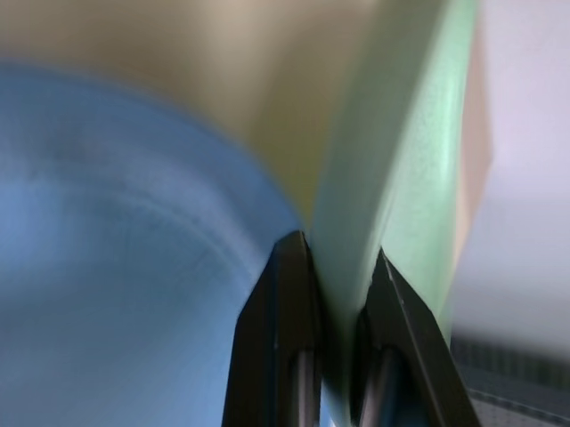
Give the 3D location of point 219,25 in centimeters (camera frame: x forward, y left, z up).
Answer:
(15.8, 2.8, 8.5)

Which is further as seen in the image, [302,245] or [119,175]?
[119,175]

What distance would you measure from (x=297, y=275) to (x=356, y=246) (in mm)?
13

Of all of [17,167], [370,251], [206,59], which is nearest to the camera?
[370,251]

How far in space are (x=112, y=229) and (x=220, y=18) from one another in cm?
10.8

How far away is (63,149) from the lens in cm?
10.0

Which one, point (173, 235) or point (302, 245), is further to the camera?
point (173, 235)

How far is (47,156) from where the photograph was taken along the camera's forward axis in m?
0.10

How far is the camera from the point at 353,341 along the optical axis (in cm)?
6.4

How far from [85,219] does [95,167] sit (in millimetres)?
16

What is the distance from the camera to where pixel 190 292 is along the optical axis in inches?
5.24

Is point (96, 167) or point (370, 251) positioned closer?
point (370, 251)

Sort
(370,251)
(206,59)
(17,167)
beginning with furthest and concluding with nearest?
1. (206,59)
2. (17,167)
3. (370,251)

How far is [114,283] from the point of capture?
0.11m

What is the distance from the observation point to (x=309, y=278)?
0.216 feet

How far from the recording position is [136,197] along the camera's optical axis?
0.12m

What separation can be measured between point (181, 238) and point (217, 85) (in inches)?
2.77

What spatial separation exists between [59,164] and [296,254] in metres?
0.08

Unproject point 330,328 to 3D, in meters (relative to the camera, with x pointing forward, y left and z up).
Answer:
(0.066, -0.010, -0.022)

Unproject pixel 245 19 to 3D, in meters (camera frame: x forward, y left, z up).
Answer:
(0.170, 0.017, 0.095)

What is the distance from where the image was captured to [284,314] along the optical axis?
0.199 ft

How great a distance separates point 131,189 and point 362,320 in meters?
0.09

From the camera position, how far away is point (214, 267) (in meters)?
0.14
